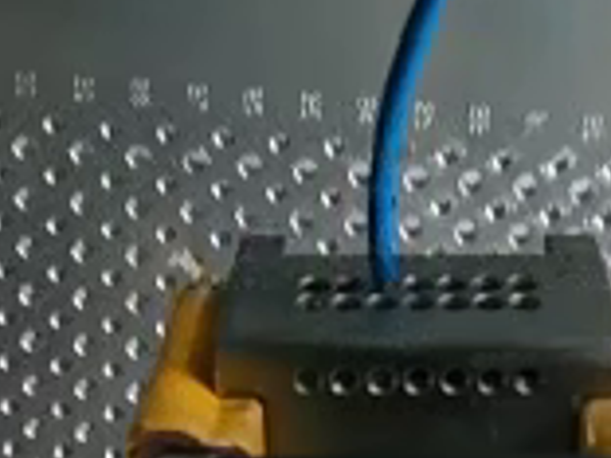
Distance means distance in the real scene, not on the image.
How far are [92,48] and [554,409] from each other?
315 millimetres

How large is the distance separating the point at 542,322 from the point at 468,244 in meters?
0.308

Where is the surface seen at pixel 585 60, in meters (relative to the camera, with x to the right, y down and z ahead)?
(0.096, -0.058, 0.397)

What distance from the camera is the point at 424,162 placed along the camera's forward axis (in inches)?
16.47

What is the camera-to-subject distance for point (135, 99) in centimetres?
41.8

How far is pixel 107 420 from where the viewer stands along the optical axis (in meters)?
0.476

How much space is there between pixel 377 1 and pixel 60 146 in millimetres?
126

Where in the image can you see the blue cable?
(405, 64)

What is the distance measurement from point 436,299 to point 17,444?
0.388 m

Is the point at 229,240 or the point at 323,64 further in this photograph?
the point at 229,240

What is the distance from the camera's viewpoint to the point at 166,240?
44.1 cm

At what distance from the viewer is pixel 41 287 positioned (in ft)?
1.486

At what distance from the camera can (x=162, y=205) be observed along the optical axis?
0.434 meters

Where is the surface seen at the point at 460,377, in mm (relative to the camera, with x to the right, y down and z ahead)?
(16, 16, 125)

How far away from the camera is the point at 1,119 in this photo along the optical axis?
1.400 feet

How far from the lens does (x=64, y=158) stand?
0.430 m
